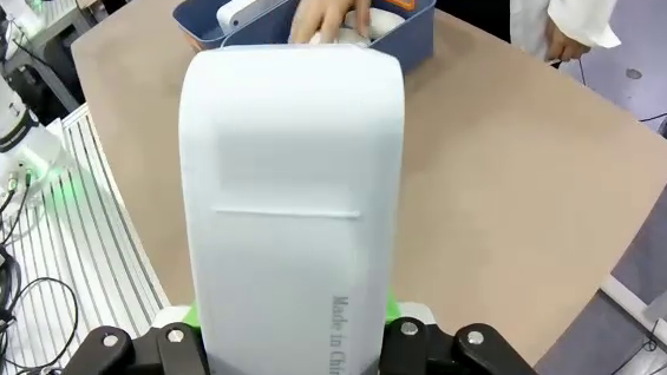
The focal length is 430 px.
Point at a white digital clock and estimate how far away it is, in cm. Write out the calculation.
Location: (292, 223)
Edge pixels: (188, 235), (392, 235)
Size in the image = 392 - 188 = 204 px
Real size ≈ 4.4 cm
Depth = focal length × real size / size in the image = 430 × 4.4 / 204 = 9.3 cm
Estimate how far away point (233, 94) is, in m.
0.08
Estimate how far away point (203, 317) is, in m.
0.10
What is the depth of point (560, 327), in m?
0.33
